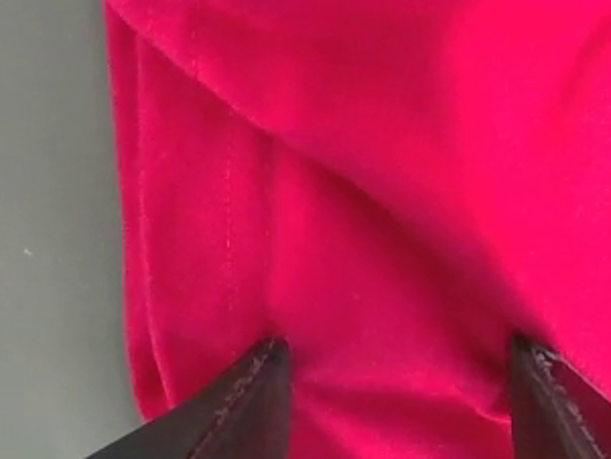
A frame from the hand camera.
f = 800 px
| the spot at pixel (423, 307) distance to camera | 5 inches |
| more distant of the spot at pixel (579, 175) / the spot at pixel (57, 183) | the spot at pixel (57, 183) |
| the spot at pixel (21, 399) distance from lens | 6 inches |
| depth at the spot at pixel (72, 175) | 6 inches |
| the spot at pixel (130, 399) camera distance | 6 inches |
